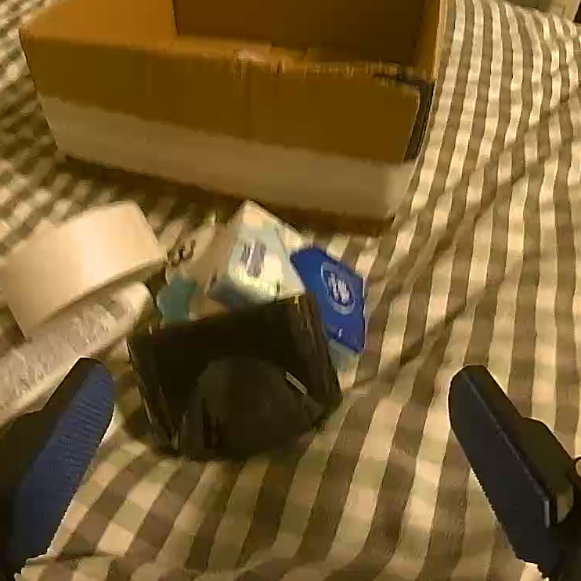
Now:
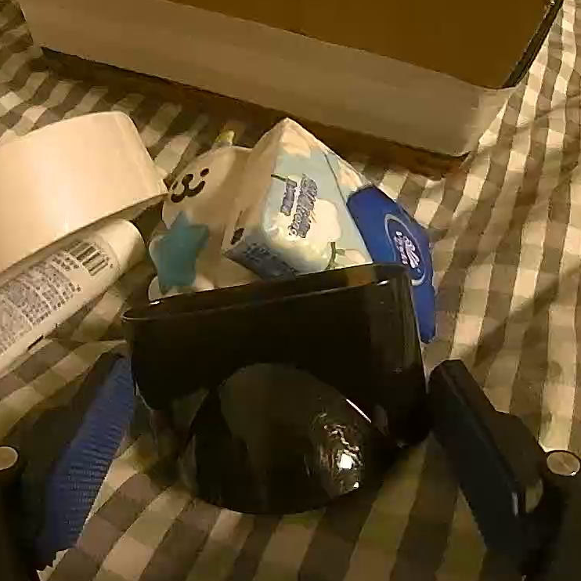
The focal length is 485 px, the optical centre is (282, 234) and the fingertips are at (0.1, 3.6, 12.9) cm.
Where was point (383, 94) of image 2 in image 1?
[318, 178]
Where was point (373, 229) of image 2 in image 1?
[311, 275]
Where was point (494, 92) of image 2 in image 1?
[398, 166]
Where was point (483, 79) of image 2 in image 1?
[387, 159]
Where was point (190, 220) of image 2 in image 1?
[184, 277]
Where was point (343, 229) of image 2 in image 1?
[285, 274]
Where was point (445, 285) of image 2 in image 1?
[376, 314]
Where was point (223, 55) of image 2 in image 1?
[201, 159]
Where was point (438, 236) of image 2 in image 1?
[375, 280]
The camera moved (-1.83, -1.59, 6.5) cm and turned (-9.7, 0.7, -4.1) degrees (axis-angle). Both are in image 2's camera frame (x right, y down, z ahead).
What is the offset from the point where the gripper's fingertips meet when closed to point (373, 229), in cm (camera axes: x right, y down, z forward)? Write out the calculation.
In image 1: (311, 275)
Lens distortion: small
Corrected for the turn = (311, 275) rotated by (9.7, -0.7, 4.1) degrees = (305, 195)
Disparity in x = 305 − 373 = -68 px
Pixels from centre = 305 − 282 = 23 px
Depth = (focal length × move right − pixels from centre × move ahead) / disparity = (485 × (-1.83) − 23 × 6.5) / (-68) = (-887.55 − 149.5) / (-68) = -1037.05 / (-68) = 15.3 cm
Right of the camera = (x − centre x) × depth / focal length = (373 − 282) × 15.3 / 485 = 2.9 cm
Down from the camera = (y − centre y) × depth / focal length = (229 − 234) × 15.3 / 485 = -0.2 cm
From the fingertips = (right, down, depth) − fingertips = (2.9, -0.2, 15.3) − (0.1, 3.6, 12.9) = (2.8, -3.8, 2.4) cm
Between the fingers? no
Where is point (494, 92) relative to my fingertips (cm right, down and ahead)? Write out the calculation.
In image 1: (398, 166)
Lens distortion: too large to triangulate
Depth by eye ≈ 15.4 cm
Right of the camera ≈ 7.5 cm
Down from the camera ≈ -5.0 cm
From the fingertips = (right, down, depth) − fingertips = (7.5, -5.0, 15.4) − (0.1, 3.6, 12.9) = (7.4, -8.6, 2.5) cm
Between the fingers? no
